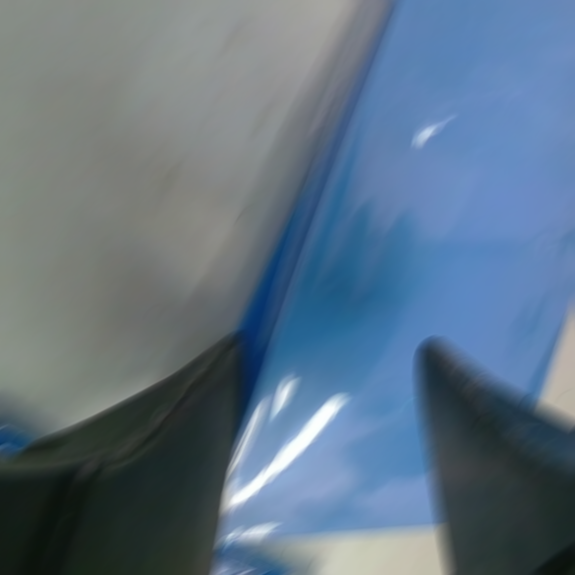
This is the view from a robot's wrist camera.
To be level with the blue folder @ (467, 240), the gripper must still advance 0.062 metres.
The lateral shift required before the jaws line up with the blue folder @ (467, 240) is 0.056 metres right.
